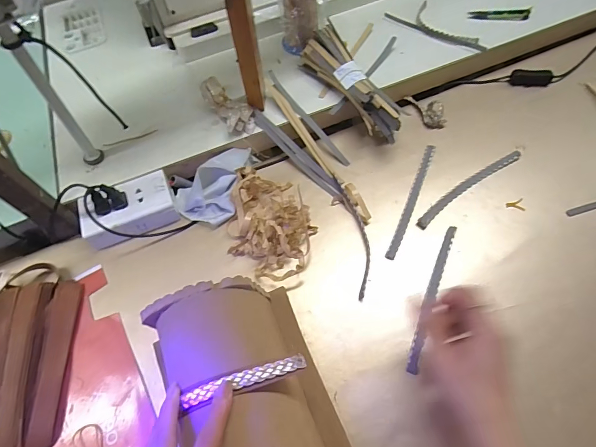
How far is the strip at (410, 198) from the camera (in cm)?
50.1
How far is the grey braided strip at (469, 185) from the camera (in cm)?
50.3
